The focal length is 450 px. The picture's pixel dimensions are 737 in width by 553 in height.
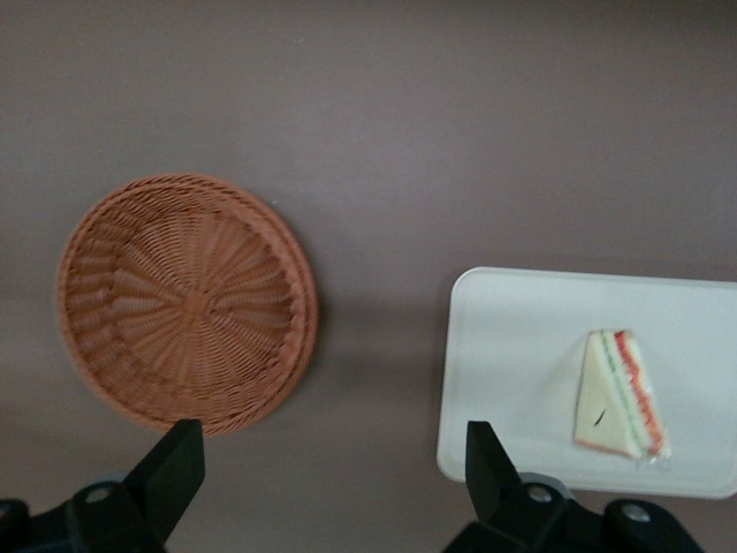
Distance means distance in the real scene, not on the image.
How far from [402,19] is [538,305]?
360 mm

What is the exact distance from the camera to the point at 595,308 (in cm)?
52.3

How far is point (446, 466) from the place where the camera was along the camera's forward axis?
55.2cm

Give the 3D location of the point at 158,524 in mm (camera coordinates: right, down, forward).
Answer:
(-56, 64, 117)

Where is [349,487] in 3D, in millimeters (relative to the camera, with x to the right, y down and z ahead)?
(-28, 260, 565)

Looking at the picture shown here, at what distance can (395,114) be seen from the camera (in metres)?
0.505

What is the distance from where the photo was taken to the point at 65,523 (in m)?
0.096

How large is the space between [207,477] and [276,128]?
1.451 ft

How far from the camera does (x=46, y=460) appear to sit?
1.885ft

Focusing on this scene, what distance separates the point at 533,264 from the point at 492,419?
19.5cm

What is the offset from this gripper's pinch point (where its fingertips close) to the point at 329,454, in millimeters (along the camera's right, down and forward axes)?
(-40, 164, 396)

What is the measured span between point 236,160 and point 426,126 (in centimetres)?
22.2

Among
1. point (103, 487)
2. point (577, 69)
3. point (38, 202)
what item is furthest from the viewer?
point (38, 202)

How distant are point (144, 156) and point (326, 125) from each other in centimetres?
21.7

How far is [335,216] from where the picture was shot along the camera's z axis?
1.710 feet

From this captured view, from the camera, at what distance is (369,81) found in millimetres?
501

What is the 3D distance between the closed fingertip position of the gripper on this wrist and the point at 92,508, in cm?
8.2

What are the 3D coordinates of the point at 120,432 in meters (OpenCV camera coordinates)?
(-0.321, 0.191, 0.566)

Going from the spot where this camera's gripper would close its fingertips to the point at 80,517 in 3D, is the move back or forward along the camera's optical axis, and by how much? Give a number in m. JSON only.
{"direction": "back", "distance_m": 0.068}

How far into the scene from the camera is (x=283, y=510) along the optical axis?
1.876ft

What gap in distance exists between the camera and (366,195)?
0.517 m

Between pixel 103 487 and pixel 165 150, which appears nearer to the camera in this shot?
pixel 103 487

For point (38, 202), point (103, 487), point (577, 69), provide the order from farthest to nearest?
point (38, 202)
point (577, 69)
point (103, 487)

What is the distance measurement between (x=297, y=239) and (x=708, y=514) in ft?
1.997

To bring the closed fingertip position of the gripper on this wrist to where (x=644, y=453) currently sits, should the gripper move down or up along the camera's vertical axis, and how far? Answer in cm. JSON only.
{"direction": "down", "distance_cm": 11.9}

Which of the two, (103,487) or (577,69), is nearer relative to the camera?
(103,487)

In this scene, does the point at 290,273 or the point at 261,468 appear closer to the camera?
the point at 290,273
